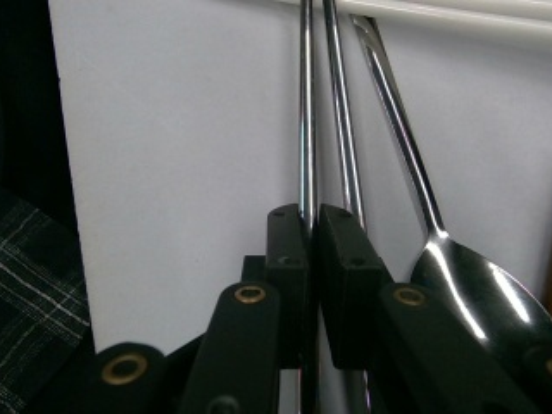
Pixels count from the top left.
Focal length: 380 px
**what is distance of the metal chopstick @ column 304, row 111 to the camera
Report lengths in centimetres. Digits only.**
12.8

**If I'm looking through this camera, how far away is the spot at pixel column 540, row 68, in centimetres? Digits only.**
13.5

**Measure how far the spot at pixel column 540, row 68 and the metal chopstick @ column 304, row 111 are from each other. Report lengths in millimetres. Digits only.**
88

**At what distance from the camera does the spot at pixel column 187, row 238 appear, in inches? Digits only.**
4.5

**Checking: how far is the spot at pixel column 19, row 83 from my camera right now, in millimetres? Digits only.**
225

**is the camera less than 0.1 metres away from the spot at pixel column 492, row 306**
Yep

